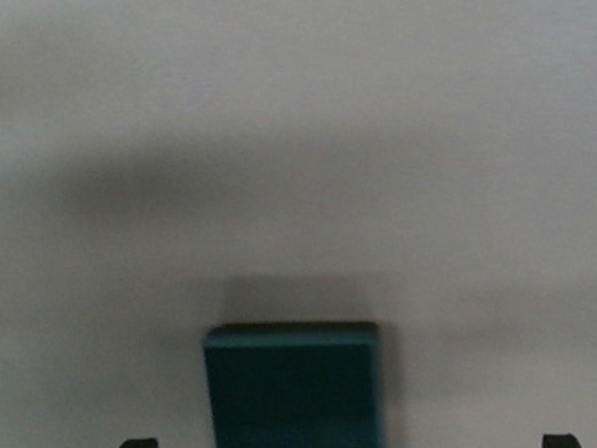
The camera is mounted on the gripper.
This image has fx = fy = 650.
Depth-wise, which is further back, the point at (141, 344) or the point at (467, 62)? point at (141, 344)
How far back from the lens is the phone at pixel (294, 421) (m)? 0.266
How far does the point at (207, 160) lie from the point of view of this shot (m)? 0.270
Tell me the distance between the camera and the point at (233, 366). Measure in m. 0.266
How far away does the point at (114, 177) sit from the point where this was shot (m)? 0.282
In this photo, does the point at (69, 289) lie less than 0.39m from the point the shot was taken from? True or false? true
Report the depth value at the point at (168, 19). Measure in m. 0.263
